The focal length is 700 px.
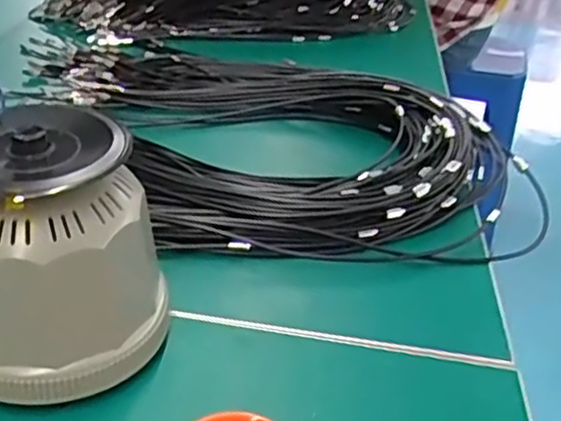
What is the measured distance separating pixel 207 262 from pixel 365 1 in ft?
2.34

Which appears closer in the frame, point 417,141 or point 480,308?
point 480,308

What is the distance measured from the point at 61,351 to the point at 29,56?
0.62m

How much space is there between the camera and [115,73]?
84.6 cm

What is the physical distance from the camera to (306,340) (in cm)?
48.9

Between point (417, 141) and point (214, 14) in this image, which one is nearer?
point (417, 141)

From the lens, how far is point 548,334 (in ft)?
6.19

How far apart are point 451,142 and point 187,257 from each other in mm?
273

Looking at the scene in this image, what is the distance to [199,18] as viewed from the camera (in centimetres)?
106.1

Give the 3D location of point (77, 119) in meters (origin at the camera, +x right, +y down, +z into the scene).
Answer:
(-0.127, -0.057, 0.426)

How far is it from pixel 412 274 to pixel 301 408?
17.4 cm

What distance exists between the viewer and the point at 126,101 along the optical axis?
0.80 meters

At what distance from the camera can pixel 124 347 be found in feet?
1.38

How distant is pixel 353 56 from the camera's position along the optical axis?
3.377ft

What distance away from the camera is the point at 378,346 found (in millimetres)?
493

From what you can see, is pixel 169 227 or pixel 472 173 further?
pixel 472 173

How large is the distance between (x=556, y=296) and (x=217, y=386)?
5.569 feet

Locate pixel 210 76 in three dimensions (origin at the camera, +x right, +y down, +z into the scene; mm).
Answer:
(-86, -163, 858)

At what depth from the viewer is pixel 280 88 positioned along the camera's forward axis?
0.83m

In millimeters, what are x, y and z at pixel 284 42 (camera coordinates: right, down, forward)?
(2, -240, 1028)

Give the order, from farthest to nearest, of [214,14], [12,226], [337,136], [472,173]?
[214,14] > [337,136] > [472,173] > [12,226]

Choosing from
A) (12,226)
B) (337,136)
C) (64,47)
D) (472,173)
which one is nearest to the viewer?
(12,226)

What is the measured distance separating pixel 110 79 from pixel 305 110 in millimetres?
240
